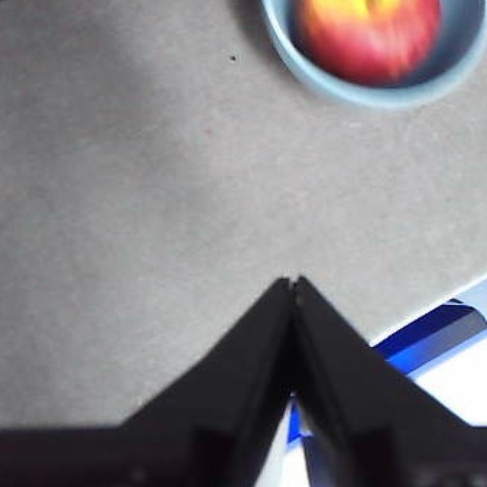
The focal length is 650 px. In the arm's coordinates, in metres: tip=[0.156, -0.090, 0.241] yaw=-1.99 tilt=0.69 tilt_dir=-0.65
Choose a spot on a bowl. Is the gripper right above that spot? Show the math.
Bowl: at (288, 36)
Where the gripper would land: (210, 359)
Error right in the image ≈ 0.037 m
Error up in the image ≈ 0.179 m
Image right, in the arm's axes = (cos(yaw), sin(yaw)) = (cos(-1.99), sin(-1.99)) = (-0.407, -0.913)
Image up, in the arm's axes = (-sin(yaw), cos(yaw)) = (0.913, -0.407)
Move = error right · image right + error up · image up = 0.037 · (-0.407, -0.913) + 0.179 · (0.913, -0.407) = (0.148, -0.107) m
Target = tip + move = (0.156, -0.090) + (0.148, -0.107) = (0.304, -0.197) m
Length of the move = √(0.148² + (-0.107)²) = 0.183 m
Lined up (within 0.02 m)? 0.183 ≥ 0.02, so no
